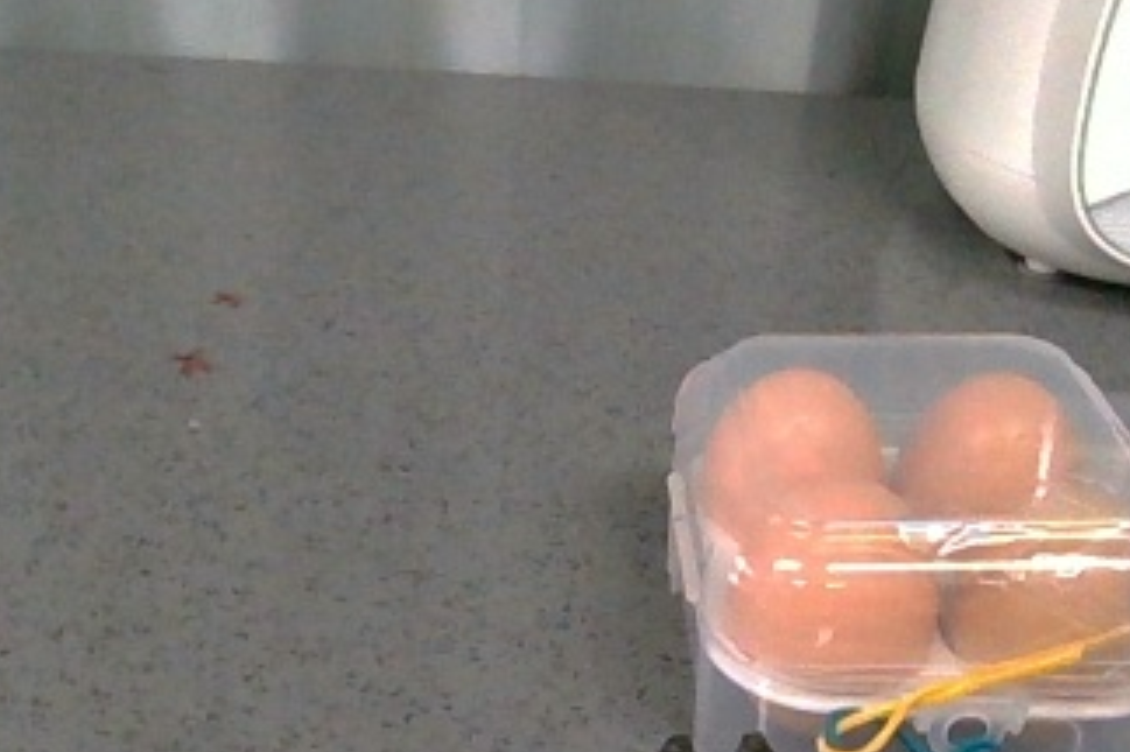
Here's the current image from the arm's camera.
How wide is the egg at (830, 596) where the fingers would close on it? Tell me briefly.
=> The egg at (830, 596) measures 39 millimetres across.
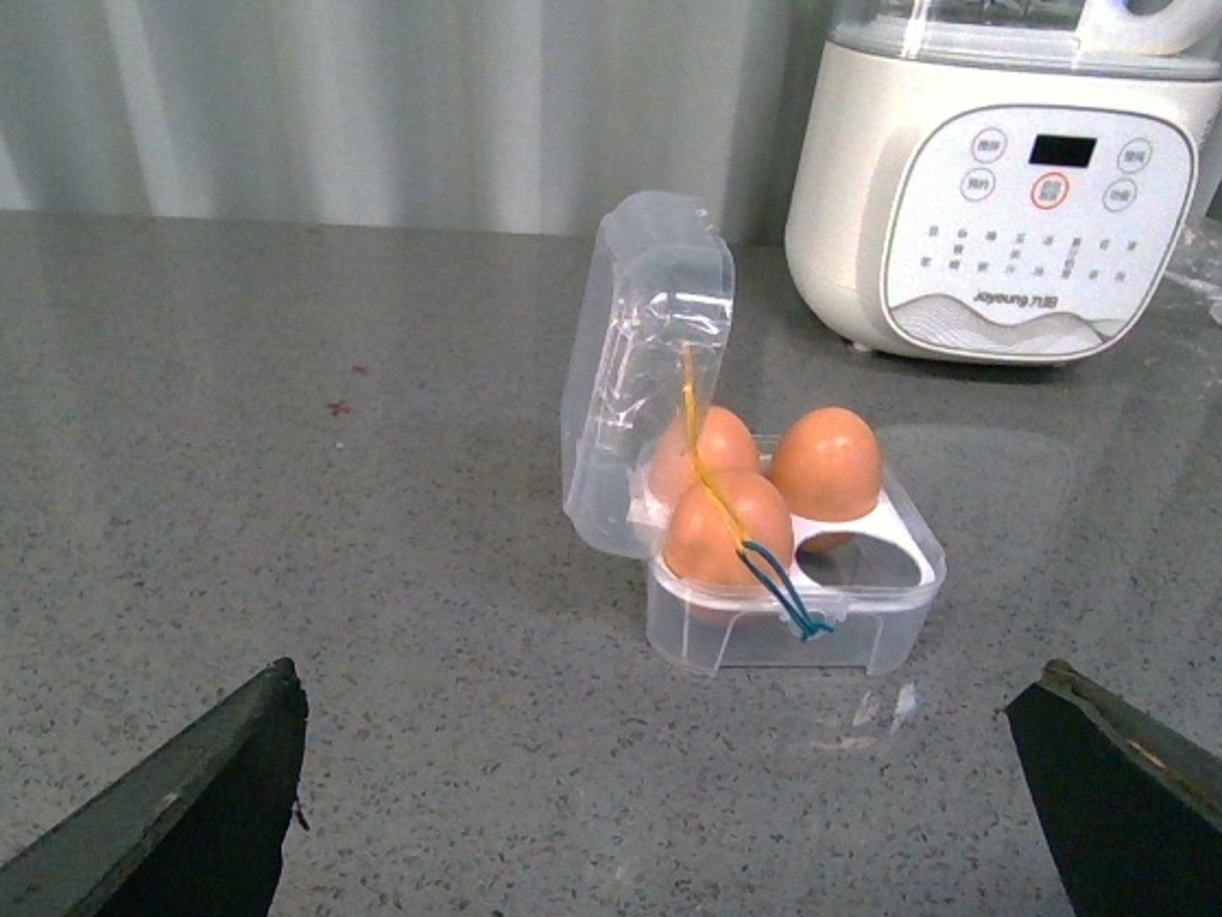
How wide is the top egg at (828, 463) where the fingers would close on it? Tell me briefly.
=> The top egg at (828, 463) measures 38 millimetres across.
